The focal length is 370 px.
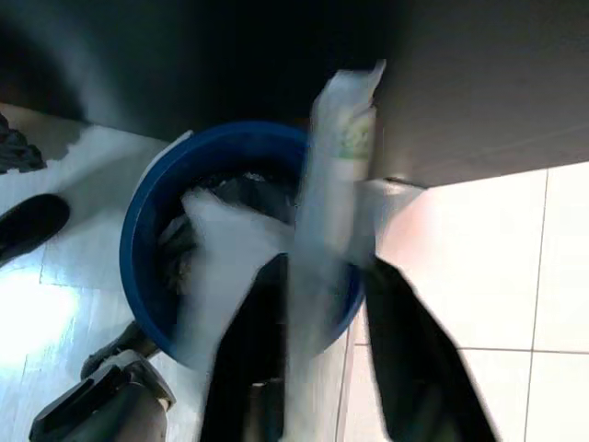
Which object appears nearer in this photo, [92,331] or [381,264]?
[381,264]

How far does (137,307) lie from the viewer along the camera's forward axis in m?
0.418

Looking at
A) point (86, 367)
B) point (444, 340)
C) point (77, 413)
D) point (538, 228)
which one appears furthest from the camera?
point (538, 228)

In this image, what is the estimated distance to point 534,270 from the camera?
2.785 ft

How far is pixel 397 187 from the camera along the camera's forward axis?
76.4 cm

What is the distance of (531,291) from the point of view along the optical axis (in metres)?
0.848

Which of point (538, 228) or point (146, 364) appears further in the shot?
point (538, 228)

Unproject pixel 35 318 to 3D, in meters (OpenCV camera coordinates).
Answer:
(-0.431, 0.168, 0.618)

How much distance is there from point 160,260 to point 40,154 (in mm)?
309

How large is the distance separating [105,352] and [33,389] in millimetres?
136

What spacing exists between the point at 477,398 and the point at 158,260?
0.484 metres

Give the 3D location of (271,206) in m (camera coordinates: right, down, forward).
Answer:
(-0.035, -0.015, 0.556)

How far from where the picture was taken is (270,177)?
557 millimetres

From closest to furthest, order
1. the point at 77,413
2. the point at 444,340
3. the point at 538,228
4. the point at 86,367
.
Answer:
the point at 444,340
the point at 77,413
the point at 86,367
the point at 538,228

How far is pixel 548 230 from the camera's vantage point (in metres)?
0.838

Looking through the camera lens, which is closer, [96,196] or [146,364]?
[146,364]

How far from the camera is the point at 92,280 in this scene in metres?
0.638

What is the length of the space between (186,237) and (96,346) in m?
0.304

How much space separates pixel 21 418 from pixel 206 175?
20.01 inches

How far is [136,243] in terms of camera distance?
0.433 meters

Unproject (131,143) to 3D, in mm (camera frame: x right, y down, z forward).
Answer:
(-285, -128, 649)

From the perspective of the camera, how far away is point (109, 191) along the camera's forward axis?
64.1 centimetres

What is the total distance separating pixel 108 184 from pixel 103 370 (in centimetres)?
36.7
